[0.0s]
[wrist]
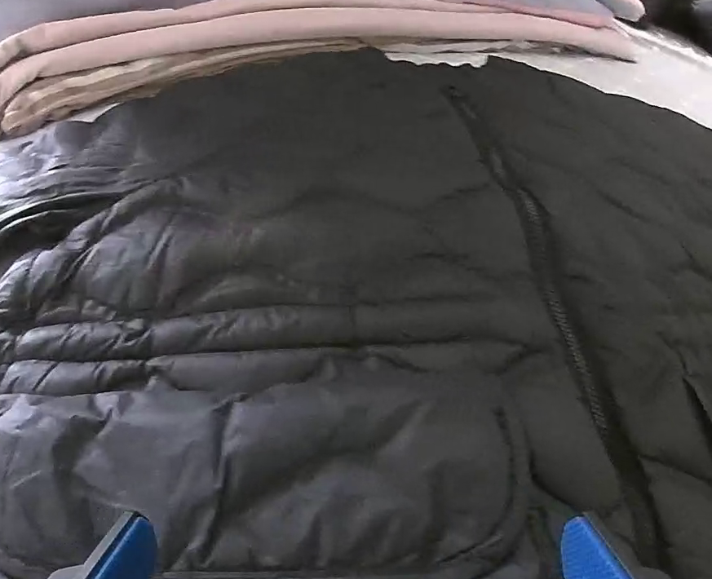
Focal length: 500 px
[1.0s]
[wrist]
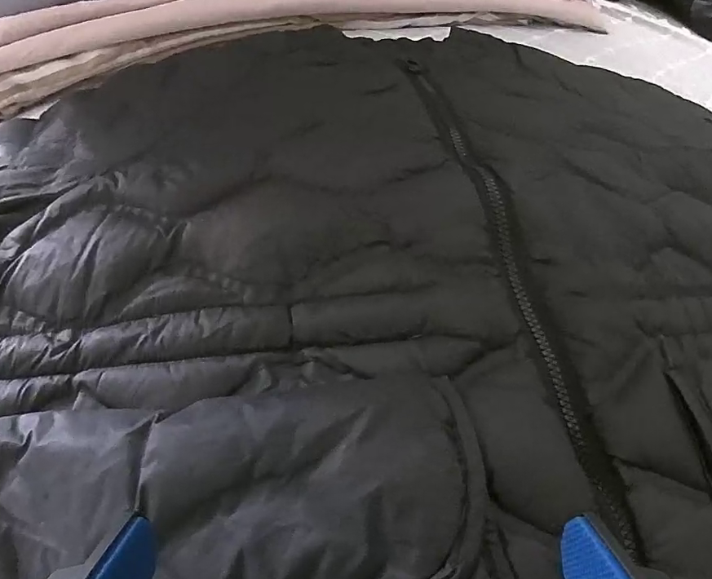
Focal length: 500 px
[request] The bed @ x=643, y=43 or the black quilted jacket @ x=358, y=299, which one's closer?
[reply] black quilted jacket
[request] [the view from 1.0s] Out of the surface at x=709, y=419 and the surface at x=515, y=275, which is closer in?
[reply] surface at x=709, y=419
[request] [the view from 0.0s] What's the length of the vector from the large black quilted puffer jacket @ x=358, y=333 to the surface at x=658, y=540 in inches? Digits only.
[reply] 5.6
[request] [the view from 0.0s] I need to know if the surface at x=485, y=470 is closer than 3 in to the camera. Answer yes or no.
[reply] no
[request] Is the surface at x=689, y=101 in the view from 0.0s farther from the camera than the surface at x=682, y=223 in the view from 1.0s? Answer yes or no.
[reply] yes
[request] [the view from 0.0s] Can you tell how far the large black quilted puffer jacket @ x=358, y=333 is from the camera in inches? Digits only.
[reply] 8.1
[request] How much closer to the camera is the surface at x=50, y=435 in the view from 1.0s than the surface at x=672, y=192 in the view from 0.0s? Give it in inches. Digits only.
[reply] 6.3
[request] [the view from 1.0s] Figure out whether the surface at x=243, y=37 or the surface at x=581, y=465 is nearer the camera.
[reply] surface at x=581, y=465
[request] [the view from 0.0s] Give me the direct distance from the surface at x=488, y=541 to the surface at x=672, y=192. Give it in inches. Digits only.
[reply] 11.3
